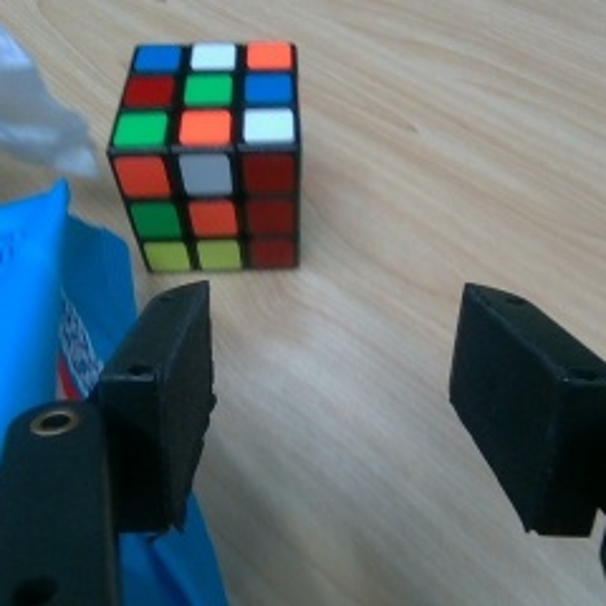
Before I do anything, I need to know how wide the colour cube is. No need to be exact. -> 5 centimetres, roughly.
What's the z-distance of the colour cube from the camera? No need to be exact. -> I'd estimate 15 centimetres.
